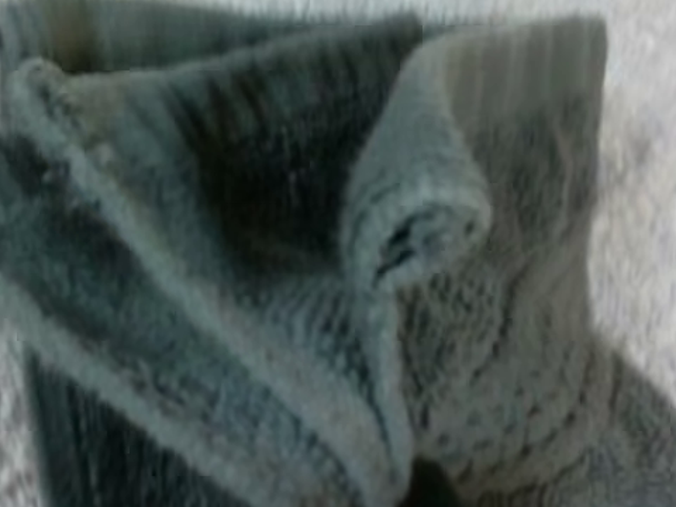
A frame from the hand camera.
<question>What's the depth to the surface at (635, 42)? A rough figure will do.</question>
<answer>22 centimeters.</answer>
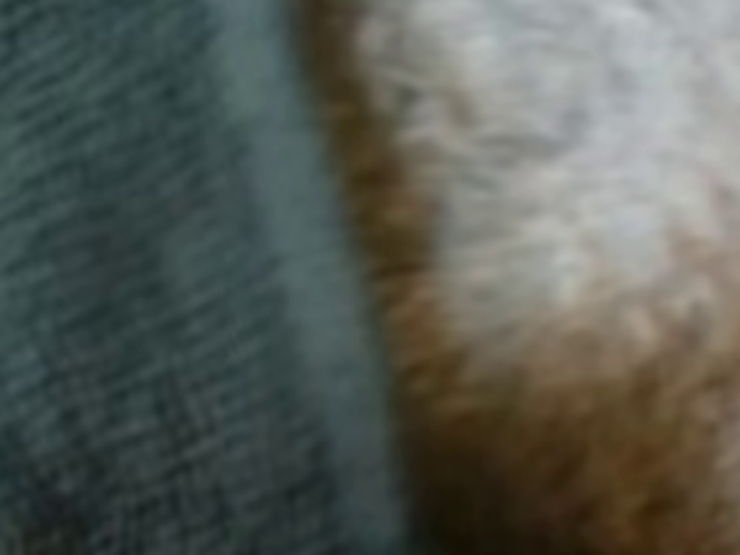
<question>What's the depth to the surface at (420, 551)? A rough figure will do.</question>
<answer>13 centimeters.</answer>
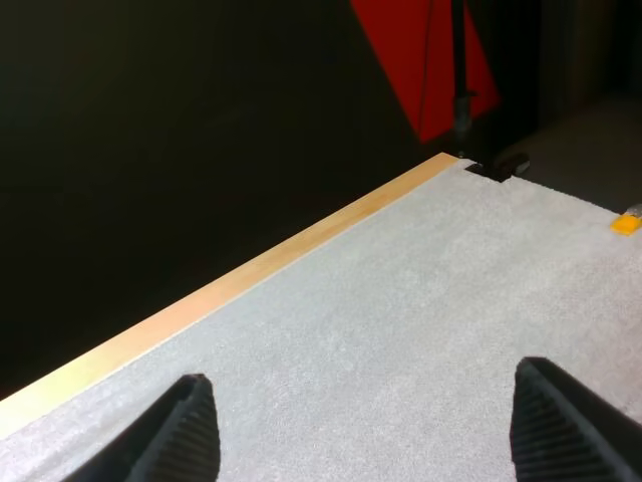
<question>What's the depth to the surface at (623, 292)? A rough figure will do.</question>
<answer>66 centimeters.</answer>
